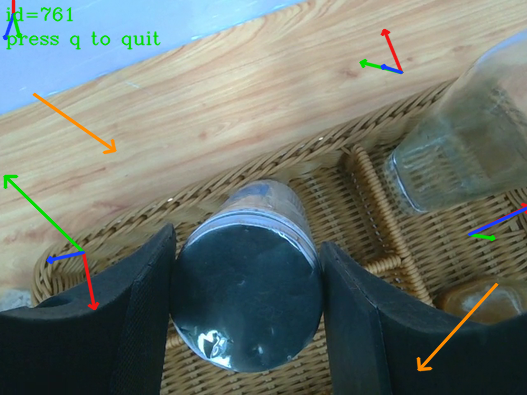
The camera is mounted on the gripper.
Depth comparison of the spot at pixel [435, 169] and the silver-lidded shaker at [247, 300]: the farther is the spot at pixel [435, 169].
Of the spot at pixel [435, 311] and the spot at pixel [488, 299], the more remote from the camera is the spot at pixel [488, 299].
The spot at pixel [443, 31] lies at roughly 33.1 centimetres from the camera.
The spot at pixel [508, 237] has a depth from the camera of 29.1 centimetres.
